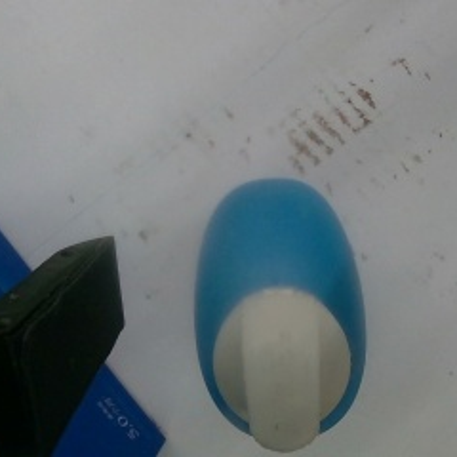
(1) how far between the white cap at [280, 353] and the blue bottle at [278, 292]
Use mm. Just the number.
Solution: 17
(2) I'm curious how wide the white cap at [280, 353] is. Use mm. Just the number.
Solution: 32
